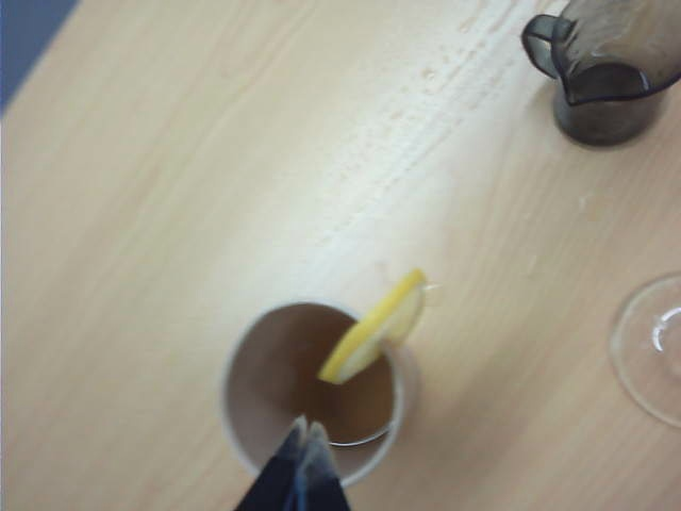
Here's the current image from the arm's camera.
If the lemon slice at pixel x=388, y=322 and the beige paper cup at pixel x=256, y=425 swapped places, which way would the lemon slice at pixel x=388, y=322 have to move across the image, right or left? left
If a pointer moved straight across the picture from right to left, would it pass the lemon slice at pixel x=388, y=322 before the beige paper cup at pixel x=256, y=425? yes
